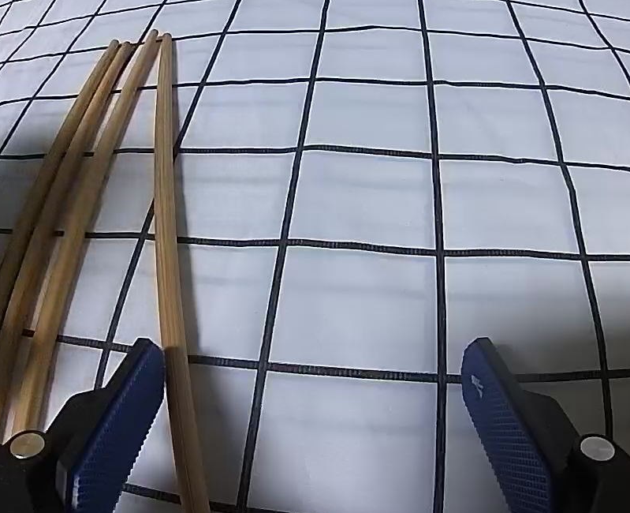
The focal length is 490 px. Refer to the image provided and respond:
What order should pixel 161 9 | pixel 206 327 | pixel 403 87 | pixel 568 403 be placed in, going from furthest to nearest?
pixel 161 9, pixel 403 87, pixel 206 327, pixel 568 403

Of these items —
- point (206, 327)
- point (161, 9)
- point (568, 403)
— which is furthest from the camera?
point (161, 9)

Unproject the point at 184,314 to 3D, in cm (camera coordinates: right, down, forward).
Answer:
(-3.8, 1.7, 13.5)

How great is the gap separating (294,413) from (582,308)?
8.6 cm

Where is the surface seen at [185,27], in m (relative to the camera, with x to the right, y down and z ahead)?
(-0.066, -0.115, 0.219)

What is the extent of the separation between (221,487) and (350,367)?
0.148 ft

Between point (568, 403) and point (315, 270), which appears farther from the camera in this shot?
point (315, 270)

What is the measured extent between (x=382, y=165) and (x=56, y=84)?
16.9cm

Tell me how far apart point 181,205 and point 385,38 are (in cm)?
11.7

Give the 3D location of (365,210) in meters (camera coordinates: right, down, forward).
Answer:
(0.016, -0.014, 0.150)

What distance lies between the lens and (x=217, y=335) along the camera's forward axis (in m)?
0.13

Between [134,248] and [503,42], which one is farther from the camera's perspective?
[503,42]

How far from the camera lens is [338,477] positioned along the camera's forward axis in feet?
0.35

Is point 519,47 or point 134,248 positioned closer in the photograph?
point 134,248

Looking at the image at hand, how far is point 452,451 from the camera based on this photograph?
10.9 cm

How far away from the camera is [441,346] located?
4.90 inches

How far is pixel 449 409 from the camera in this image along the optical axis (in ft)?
0.38

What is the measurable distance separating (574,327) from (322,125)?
109 millimetres

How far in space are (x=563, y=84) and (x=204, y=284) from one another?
0.16 m

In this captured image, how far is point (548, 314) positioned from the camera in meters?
0.13

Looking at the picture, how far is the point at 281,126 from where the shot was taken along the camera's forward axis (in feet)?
0.57

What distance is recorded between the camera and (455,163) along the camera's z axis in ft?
0.52

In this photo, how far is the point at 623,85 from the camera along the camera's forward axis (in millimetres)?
171
